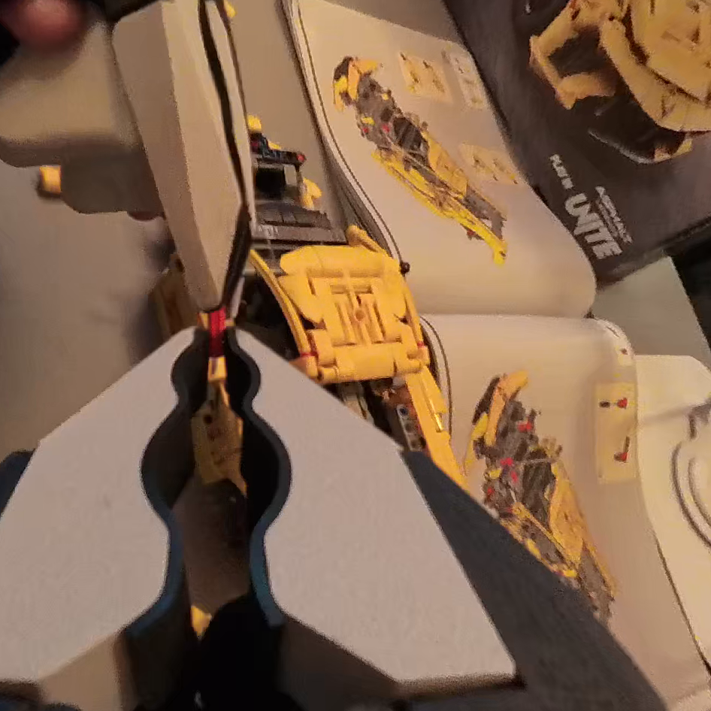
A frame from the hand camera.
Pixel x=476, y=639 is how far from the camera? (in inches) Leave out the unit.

2.7

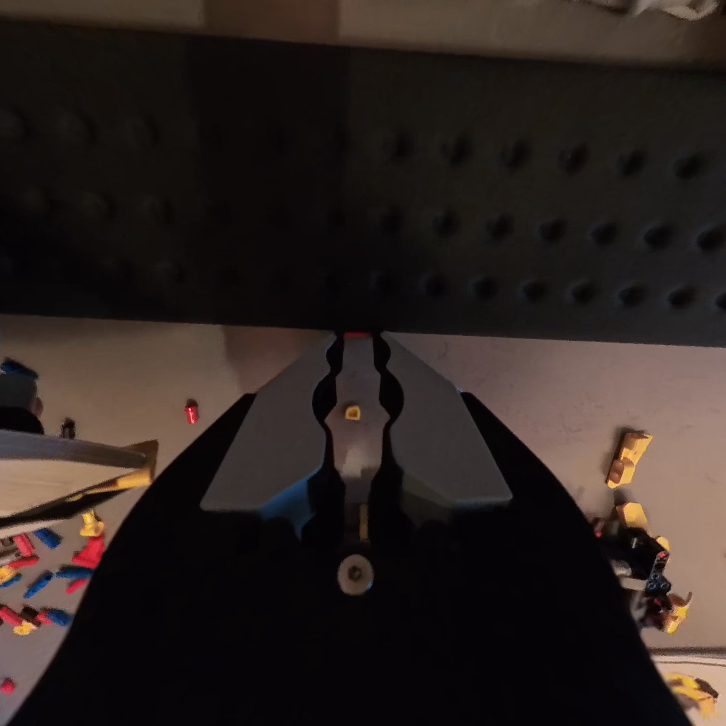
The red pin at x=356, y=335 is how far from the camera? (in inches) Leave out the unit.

6.1

